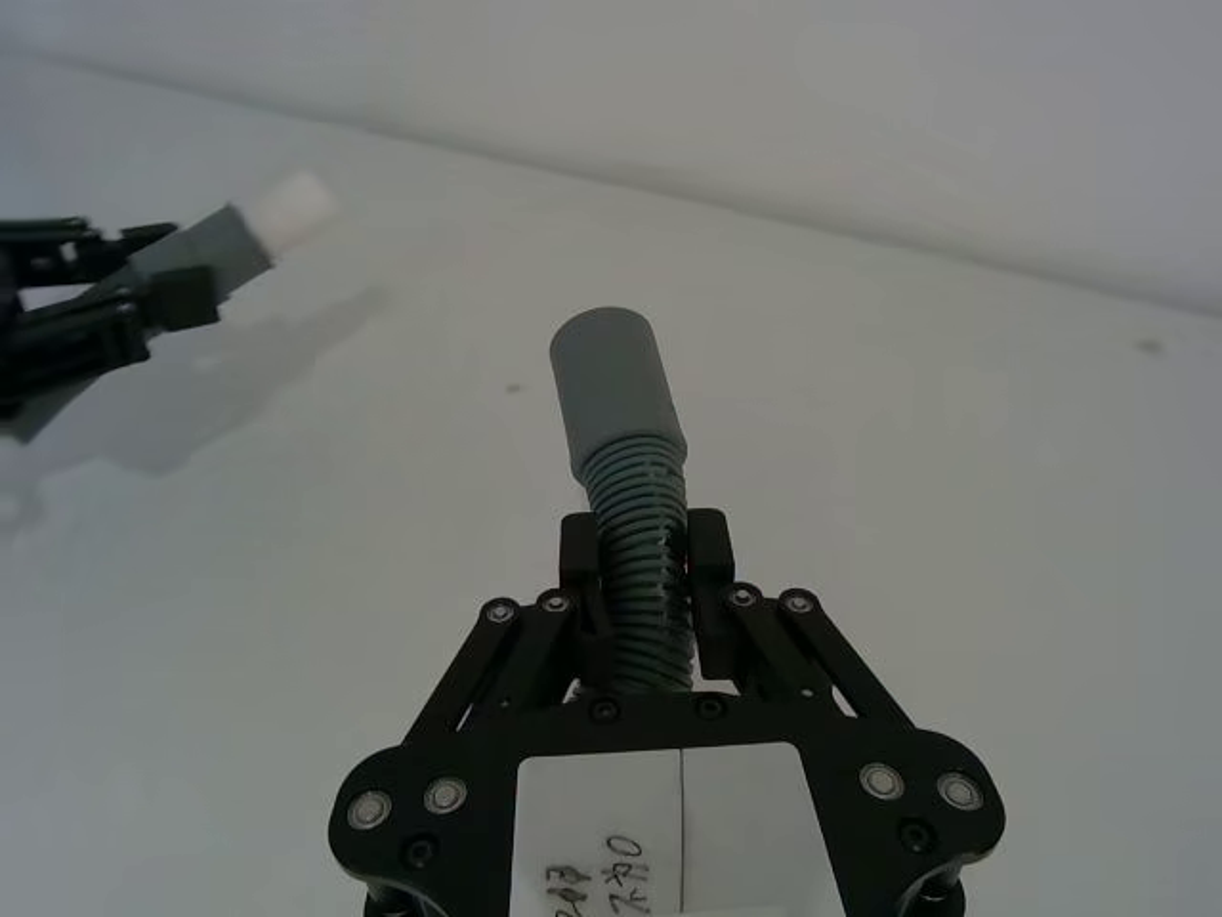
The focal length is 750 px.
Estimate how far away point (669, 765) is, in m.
0.109
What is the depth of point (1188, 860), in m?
0.192
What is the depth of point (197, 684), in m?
0.235
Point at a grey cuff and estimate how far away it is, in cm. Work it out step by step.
Position in the image: (608, 392)
Edges: (559, 400), (665, 377)
Size in pixels = √((665 − 559)² + (400 − 377)²) = 108 px
Physical size ≈ 2.7 cm
Distance from the camera = focal length × physical size ÷ size in pixels = 750 × 2.7 ÷ 108 = 18.8 cm
